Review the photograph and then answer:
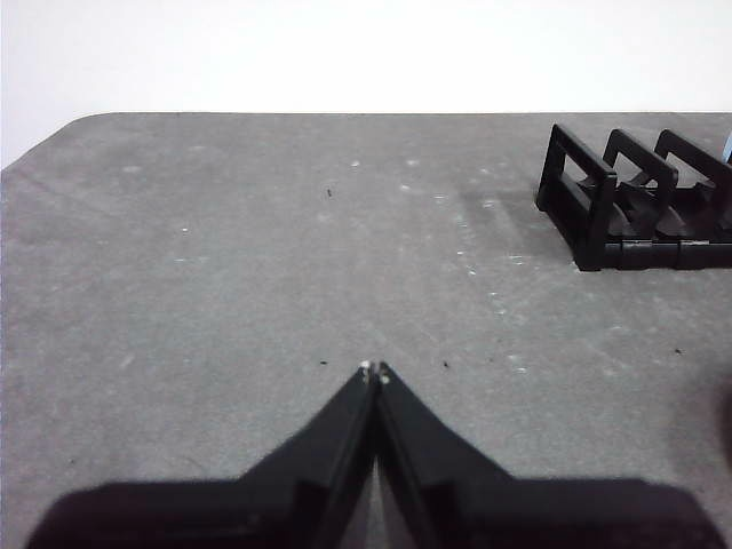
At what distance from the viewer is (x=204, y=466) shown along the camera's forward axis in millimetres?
244

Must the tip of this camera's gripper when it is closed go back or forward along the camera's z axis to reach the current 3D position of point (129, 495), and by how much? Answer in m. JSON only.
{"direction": "back", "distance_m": 0.068}

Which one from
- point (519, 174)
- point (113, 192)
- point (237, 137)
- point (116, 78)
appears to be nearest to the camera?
point (113, 192)

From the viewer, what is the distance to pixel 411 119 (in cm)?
71.8

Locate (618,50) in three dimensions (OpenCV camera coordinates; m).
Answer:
(0.343, -0.316, 0.735)

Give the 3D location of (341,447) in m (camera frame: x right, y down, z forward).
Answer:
(-0.006, 0.029, 0.088)

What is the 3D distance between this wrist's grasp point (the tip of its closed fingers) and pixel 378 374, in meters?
0.007

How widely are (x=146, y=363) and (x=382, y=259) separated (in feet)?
0.600

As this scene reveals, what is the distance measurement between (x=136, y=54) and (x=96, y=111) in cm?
10.0

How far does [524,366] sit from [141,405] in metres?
0.213

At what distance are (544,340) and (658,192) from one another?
16.0 cm

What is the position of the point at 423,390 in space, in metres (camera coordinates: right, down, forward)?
(0.027, 0.064, 0.288)

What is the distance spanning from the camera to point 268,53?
70.0 centimetres

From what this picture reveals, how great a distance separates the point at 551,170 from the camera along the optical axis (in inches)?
18.12

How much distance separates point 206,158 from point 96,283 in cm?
25.0

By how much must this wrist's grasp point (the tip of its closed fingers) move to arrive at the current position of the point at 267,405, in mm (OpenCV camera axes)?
(-58, 39, 152)

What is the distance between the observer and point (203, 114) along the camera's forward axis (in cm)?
72.4

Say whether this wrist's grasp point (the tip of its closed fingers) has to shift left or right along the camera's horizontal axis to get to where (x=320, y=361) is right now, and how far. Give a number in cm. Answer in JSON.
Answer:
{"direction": "left", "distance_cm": 3.2}

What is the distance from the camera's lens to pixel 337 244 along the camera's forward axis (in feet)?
1.381

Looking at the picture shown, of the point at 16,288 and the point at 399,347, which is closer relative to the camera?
the point at 399,347

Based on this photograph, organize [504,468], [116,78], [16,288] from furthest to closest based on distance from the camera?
[116,78] → [16,288] → [504,468]

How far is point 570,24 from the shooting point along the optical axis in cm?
71.0

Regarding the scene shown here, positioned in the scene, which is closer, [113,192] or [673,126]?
[113,192]

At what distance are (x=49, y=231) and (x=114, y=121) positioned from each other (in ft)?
1.039

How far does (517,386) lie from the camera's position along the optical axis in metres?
0.292

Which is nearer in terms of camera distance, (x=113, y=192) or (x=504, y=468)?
(x=504, y=468)

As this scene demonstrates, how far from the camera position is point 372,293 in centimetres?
36.4
